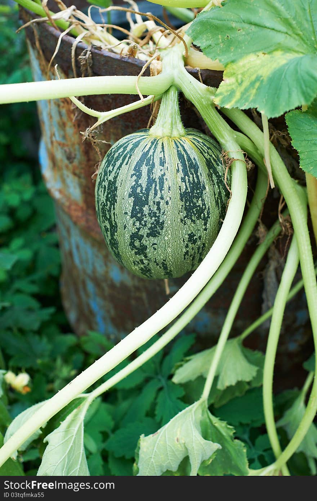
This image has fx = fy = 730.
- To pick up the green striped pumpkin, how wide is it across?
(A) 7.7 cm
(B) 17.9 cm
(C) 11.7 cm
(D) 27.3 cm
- B
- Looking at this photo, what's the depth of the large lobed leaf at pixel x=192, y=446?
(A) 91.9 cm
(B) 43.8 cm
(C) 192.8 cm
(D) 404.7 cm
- A
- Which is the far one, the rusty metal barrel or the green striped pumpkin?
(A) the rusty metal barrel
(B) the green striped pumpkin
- A
